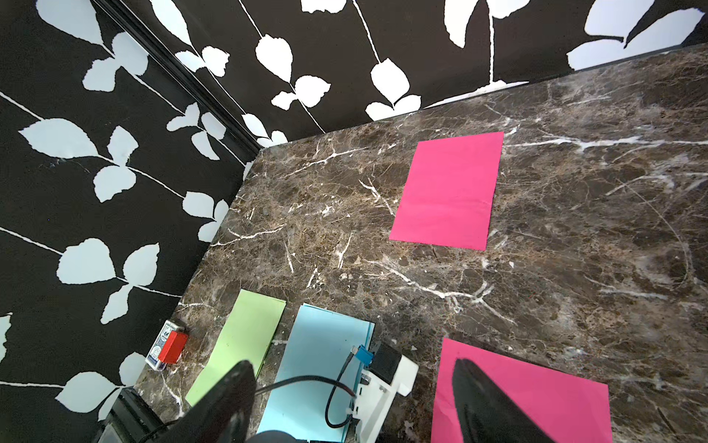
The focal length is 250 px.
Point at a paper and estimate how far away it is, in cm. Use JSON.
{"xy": [443, 214], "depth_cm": 40.3}
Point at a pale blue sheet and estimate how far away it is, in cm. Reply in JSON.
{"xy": [325, 333], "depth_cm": 40.6}
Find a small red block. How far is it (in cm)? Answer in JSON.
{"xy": [173, 348], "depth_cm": 54.6}
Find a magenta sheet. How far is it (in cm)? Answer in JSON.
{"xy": [564, 402], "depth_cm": 24.5}
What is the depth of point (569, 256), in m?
0.30
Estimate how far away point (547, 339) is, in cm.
27.3
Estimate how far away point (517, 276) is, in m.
0.31
